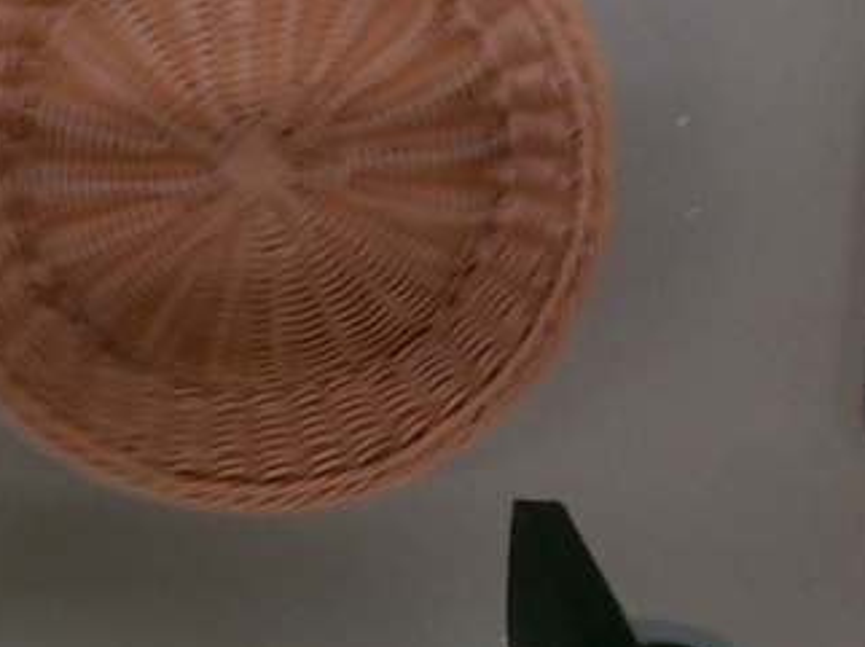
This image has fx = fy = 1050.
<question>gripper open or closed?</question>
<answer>Can't tell, only one dark finger-like part is visible</answer>
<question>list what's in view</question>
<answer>A round wicker basket, a plain grey surface, a dark tapered gripper-like part and a bit of a greyish curved shape at the bottom edge.</answer>
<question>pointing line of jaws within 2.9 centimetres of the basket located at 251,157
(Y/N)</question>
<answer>Y</answer>
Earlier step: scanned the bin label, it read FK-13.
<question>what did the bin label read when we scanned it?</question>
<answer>The bin label read FK-13.</answer>
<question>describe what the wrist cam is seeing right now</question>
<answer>A round woven wicker container sits at the upper left on a plain grey surface, and it looks empty. A dark tapered shape, likely part of the gripper, pokes in from the bottom edge. The image is dim and a bit blurry.</answer>
